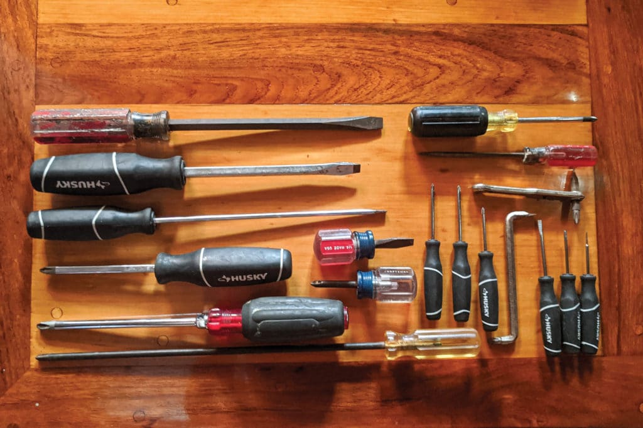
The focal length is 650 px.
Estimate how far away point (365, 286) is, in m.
0.566
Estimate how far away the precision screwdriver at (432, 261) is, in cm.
57.3
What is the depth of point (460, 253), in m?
0.575
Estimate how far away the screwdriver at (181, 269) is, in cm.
54.6
